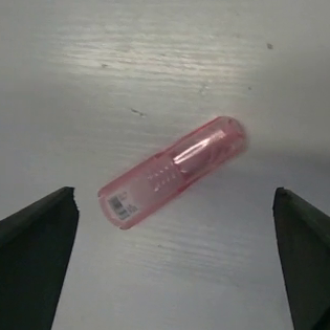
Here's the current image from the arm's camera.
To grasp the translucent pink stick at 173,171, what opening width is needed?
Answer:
0.9 in, roughly.
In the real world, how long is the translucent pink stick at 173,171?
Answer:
It's 3.4 in long.
